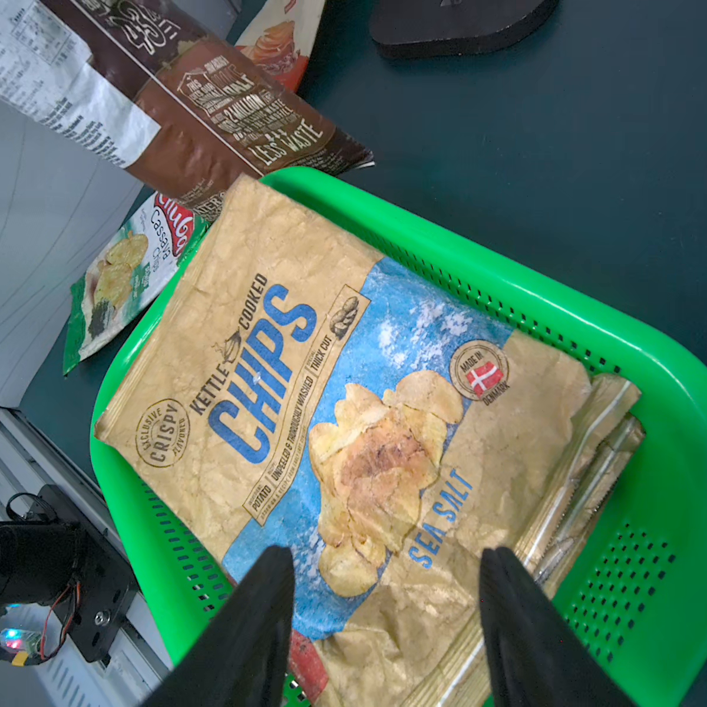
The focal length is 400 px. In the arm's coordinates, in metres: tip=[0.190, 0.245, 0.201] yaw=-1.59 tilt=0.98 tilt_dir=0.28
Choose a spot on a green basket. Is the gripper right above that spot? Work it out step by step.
Green basket: pixel (661, 575)
Where the gripper would land: (502, 559)
Gap right in the picture ≈ 0.075 m
Gap up in the picture ≈ -0.004 m
Picture right, in the arm's axes = (cos(yaw), sin(yaw)) = (cos(-1.59), sin(-1.59)) = (-0.019, -1.000)
Picture up, in the arm's axes = (-sin(yaw), cos(yaw)) = (1.000, -0.019)
Move = gap right * picture right + gap up * picture up = 0.075 * (-0.019, -1.000) + (-0.004) * (1.000, -0.019) = (-0.005, -0.075) m
Goal = tip + move = (0.190, 0.245) + (-0.005, -0.075) = (0.185, 0.170) m
Distance to move = sqrt((-0.005)^2 + (-0.075)^2) = 0.075 m
Lined up (within 0.02 m)? 0.075 >= 0.02, so no
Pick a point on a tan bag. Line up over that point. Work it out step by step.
Tan bag: pixel (339, 418)
Where the gripper would land: (502, 559)
Gap right in the picture ≈ -0.074 m
Gap up in the picture ≈ 0.072 m
Picture right, in the arm's axes = (cos(yaw), sin(yaw)) = (cos(-1.59), sin(-1.59)) = (-0.019, -1.000)
Picture up, in the arm's axes = (-sin(yaw), cos(yaw)) = (1.000, -0.019)
Move = gap right * picture right + gap up * picture up = -0.074 * (-0.019, -1.000) + 0.072 * (1.000, -0.019) = (0.073, 0.073) m
Goal = tip + move = (0.190, 0.245) + (0.073, 0.073) = (0.263, 0.318) m
Distance to move = sqrt(0.073^2 + 0.073^2) = 0.103 m
Already lined up (within 0.02 m)? 0.103 >= 0.02, so no
